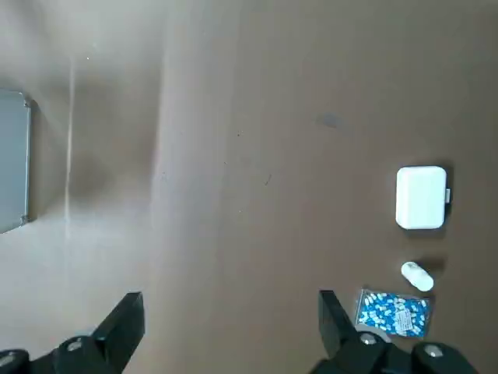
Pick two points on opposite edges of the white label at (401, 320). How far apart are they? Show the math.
True size ≈ 3.9 cm
Edges: (400, 311), (404, 330)
Size in the image = sqrt((404 - 400)^2 + (330 - 311)^2) = 19 px
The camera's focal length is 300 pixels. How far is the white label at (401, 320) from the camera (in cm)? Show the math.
Distance = focal length * true size / size in the image = 300 * 3.9 / 19 = 61.6 cm
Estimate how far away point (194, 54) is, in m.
0.524
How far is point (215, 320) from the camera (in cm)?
60.3
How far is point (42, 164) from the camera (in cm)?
56.6
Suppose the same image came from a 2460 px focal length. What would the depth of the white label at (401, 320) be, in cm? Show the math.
Distance = focal length * true size / size in the image = 2460 * 3.9 / 19 = 504.9 cm
